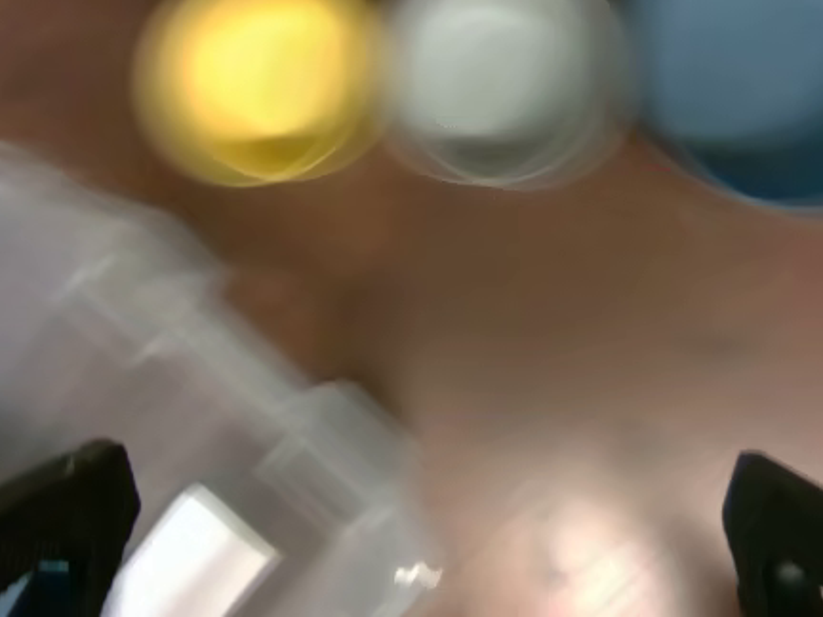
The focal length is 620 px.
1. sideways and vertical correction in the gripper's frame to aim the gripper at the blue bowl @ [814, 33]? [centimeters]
You'd move 21.9 cm to the right and 5.0 cm up.
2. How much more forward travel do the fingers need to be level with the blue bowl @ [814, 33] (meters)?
0.298 m forward.
